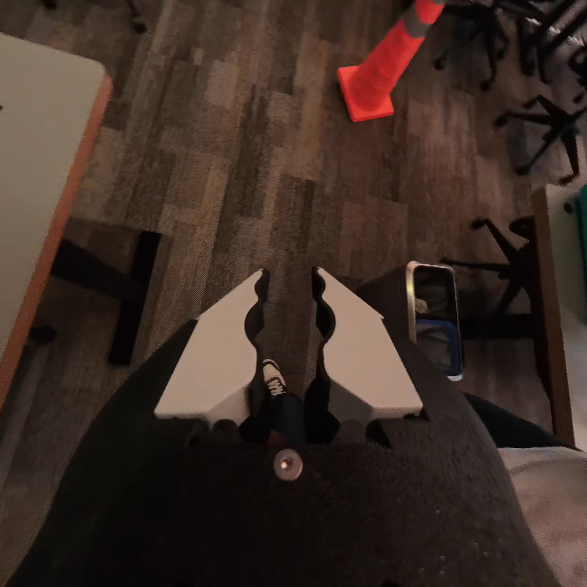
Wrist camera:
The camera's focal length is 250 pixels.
the point at 375,54 range from camera ... 1.23 m
lens-to-point at 185,394 distance ... 0.07 m
3D distance between the point at 185,394 and the point at 230,295 ... 0.05 m
direct distance the point at 58,448–the point at 214,65 ... 1.89 m
distance from camera to the point at 214,65 ... 1.33 m
